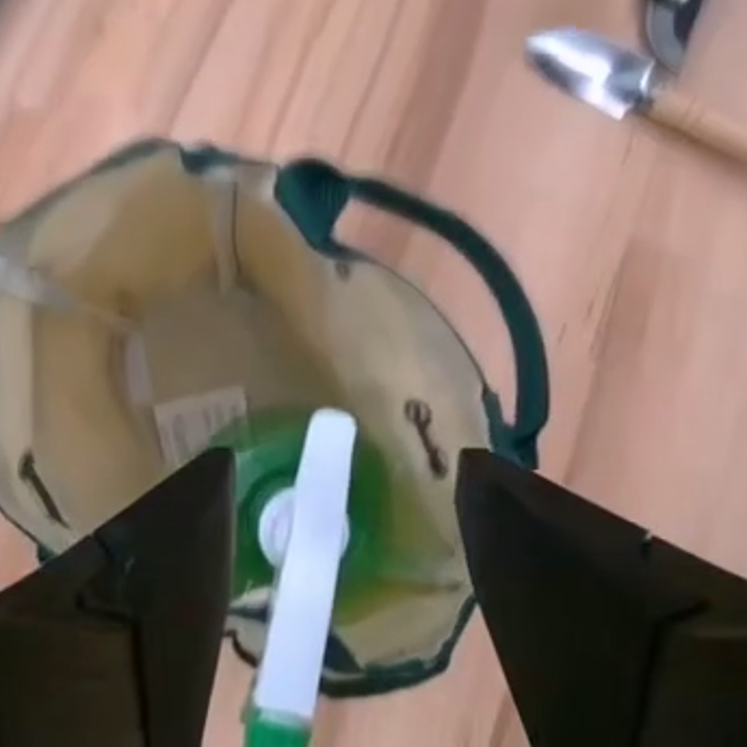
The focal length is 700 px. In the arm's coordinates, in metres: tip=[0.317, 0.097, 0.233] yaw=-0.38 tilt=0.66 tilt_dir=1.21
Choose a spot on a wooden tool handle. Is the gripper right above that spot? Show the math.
Wooden tool handle: at (678, 111)
Where the gripper would land: (332, 525)
Gap right in the picture ≈ 0.200 m
Gap up in the picture ≈ 0.232 m
Picture right, in the arm's axes = (cos(yaw), sin(yaw)) = (cos(-0.38), sin(-0.38)) = (0.929, -0.371)
Picture up, in the arm's axes = (-sin(yaw), cos(yaw)) = (0.371, 0.929)
Move = gap right × picture right + gap up × picture up = 0.200 × (0.929, -0.371) + 0.232 × (0.371, 0.929) = (0.272, 0.141) m
Target = tip + move = (0.317, 0.097) + (0.272, 0.141) = (0.589, 0.238) m
Length of the move = √(0.272² + 0.141²) = 0.306 m
Lined up (within 0.02 m)? 0.306 ≥ 0.02, so no
